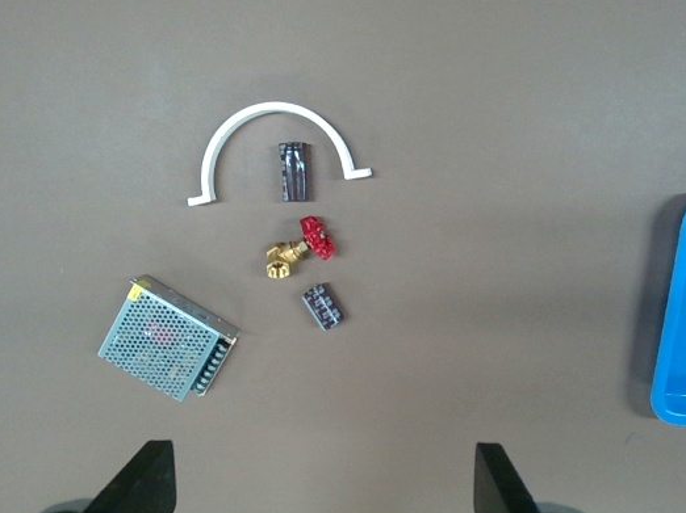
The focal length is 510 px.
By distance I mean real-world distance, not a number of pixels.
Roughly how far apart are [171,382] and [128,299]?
10.7 centimetres

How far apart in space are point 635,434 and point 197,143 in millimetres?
617

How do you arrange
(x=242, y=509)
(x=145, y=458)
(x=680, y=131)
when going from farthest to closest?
(x=242, y=509) → (x=680, y=131) → (x=145, y=458)

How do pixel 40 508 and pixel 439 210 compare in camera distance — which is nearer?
pixel 439 210

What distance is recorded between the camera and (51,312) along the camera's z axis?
0.613m

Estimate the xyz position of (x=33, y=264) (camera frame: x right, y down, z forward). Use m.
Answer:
(-0.363, 0.010, 0.604)

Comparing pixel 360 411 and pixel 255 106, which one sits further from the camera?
pixel 360 411

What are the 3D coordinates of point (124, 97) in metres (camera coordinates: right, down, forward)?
(-0.238, -0.173, 0.566)

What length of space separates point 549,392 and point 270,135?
1.445ft

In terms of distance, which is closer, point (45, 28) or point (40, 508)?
point (45, 28)

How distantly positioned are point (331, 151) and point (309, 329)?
206mm

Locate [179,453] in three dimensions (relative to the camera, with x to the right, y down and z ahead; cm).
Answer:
(-20.7, 24.9, 63.7)

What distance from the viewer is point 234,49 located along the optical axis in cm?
55.0

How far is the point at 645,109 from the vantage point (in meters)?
0.534

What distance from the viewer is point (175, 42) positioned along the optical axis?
553 millimetres

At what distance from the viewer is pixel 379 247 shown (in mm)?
576

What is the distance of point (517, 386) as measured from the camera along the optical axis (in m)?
0.594

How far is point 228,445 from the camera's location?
24.82 inches

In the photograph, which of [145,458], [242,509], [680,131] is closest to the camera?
[145,458]

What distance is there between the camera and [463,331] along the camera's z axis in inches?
23.10

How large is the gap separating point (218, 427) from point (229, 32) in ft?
1.499

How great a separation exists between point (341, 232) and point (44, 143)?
0.346 m

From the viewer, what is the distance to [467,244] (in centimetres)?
56.9
